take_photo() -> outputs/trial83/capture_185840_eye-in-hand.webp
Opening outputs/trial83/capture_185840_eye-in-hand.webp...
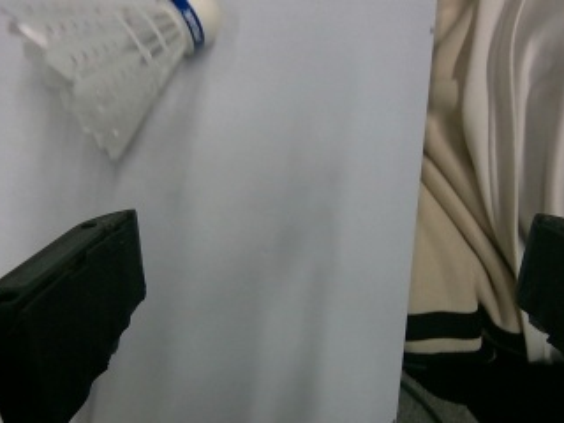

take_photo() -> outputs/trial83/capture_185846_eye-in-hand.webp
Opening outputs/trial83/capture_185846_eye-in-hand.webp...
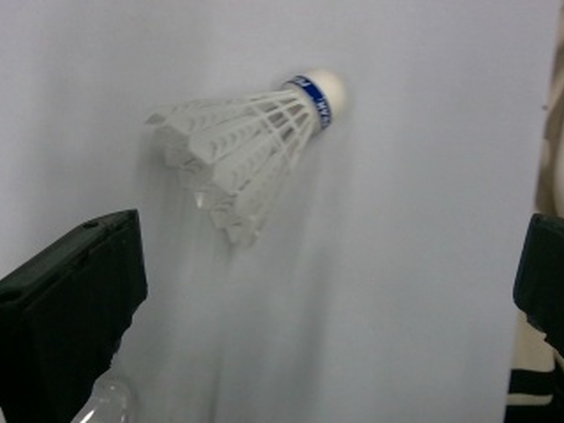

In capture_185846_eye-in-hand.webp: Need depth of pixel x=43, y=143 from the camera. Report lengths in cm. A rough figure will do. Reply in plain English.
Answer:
In camera coordinates, pixel x=43, y=143 has a depth of 18 cm.
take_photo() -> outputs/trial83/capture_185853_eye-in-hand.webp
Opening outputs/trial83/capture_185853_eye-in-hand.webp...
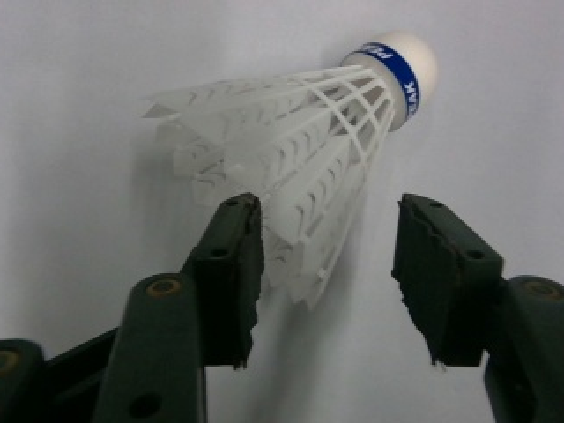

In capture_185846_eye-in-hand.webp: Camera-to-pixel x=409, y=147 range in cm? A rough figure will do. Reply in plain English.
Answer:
Seen from the camera, pixel x=409, y=147 lies at a depth of 19 cm.
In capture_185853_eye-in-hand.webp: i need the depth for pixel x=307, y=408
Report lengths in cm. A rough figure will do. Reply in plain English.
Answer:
Pixel x=307, y=408 sits 14 cm from the camera.
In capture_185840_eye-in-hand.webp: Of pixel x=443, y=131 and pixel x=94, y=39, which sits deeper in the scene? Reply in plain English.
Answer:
As for pixel x=443, y=131 and pixel x=94, y=39, the farther away is pixel x=443, y=131.
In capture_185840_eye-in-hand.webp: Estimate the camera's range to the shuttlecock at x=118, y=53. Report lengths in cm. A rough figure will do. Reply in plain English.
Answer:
Relative to the camera, the shuttlecock at x=118, y=53 sits at a depth of 14 cm.
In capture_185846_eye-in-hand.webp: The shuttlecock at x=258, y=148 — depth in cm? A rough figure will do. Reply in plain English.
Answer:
From the look of it, the shuttlecock at x=258, y=148 is 14 cm from the camera.
